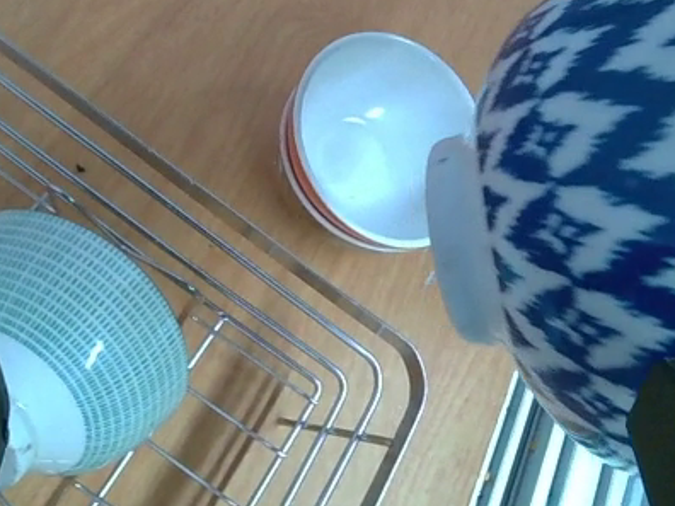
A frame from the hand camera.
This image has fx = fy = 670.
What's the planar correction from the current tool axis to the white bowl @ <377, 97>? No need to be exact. Go 0.03 m right and 0.07 m down.
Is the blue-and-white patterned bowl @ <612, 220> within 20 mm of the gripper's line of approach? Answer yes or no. no
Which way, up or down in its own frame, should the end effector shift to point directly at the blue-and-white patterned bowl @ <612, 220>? You'd move up.
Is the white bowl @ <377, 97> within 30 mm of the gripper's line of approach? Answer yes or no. no
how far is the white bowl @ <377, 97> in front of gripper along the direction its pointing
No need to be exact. 0.29 m more.
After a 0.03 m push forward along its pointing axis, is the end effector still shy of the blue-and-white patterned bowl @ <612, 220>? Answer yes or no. no
